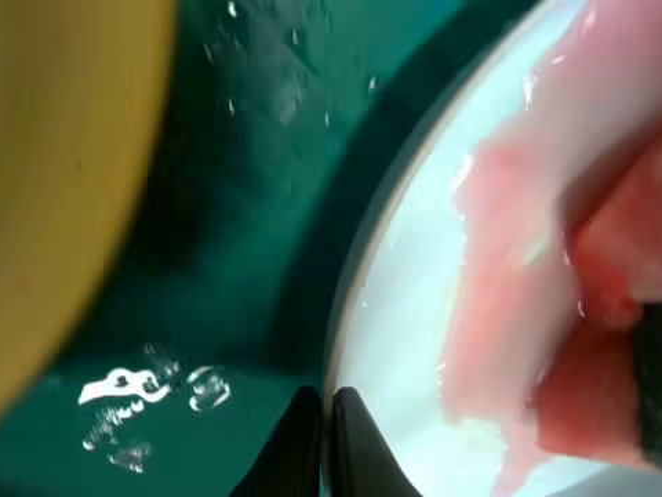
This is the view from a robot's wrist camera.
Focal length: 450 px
### Give me the range from the camera to pixel x=62, y=95.
A: 4.1 centimeters
B: 6.8 centimeters
B

### Give me the range from the camera to pixel x=275, y=311.
A: 4.8 centimeters
B: 9.7 centimeters
B

### Give me the range from the camera to pixel x=585, y=82.
A: 5.7 centimeters
B: 3.3 centimeters
C: 16.8 centimeters
D: 9.8 centimeters
D

